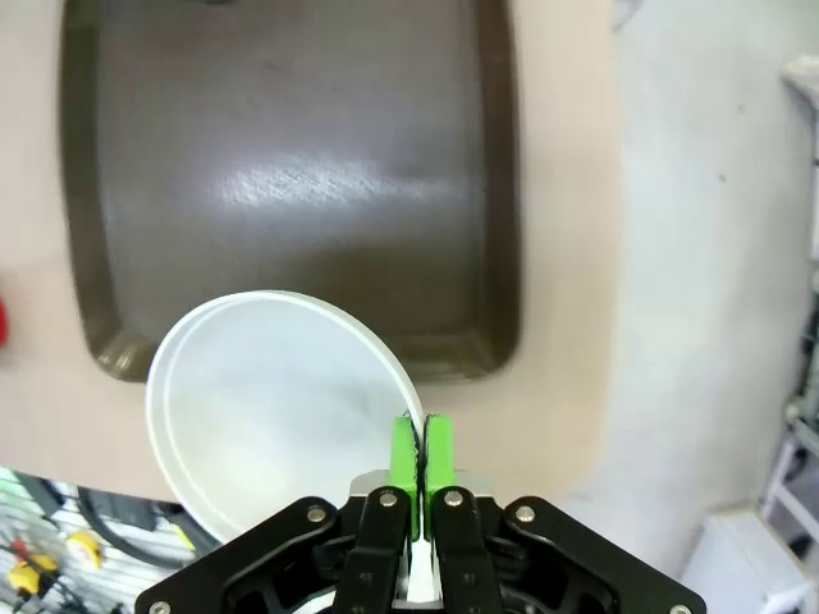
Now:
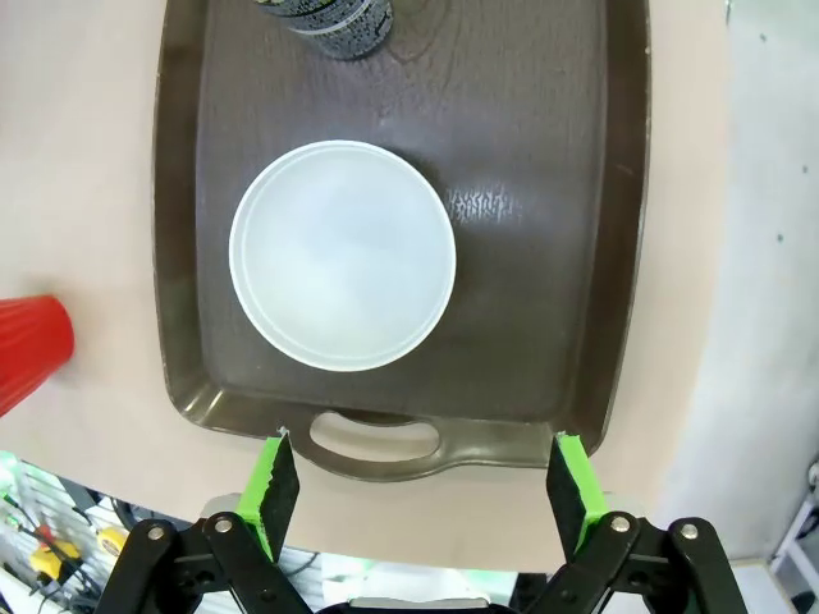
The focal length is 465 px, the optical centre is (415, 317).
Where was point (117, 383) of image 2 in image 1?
[48, 358]
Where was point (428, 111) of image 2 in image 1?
[302, 40]
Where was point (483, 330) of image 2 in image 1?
[379, 245]
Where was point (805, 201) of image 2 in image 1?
[749, 140]
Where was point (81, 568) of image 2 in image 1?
[59, 580]
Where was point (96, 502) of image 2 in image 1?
[60, 504]
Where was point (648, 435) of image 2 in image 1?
[577, 344]
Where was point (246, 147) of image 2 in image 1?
[141, 102]
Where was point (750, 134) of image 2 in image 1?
[685, 79]
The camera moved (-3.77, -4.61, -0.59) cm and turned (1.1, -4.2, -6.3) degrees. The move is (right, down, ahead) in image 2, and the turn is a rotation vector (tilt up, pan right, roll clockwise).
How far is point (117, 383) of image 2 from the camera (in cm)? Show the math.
Match in image 1: (48, 358)
Lens distortion: too large to triangulate
Depth ≈ 32.4 cm
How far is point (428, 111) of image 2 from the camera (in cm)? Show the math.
Match in image 1: (302, 40)
Lens distortion: too large to triangulate
Depth ≈ 24.5 cm
